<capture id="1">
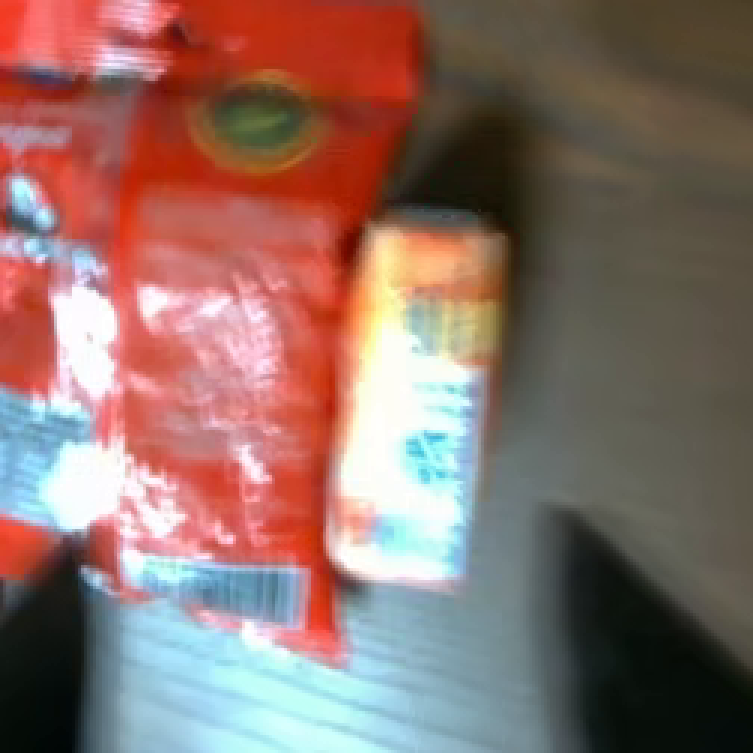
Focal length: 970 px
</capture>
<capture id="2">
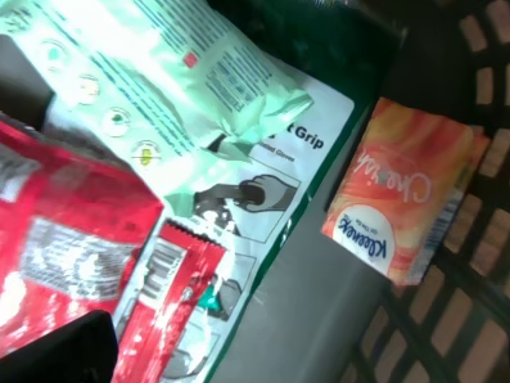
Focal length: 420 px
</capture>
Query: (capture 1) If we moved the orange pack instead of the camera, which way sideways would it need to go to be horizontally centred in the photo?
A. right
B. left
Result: A
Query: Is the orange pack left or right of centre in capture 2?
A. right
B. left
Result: A
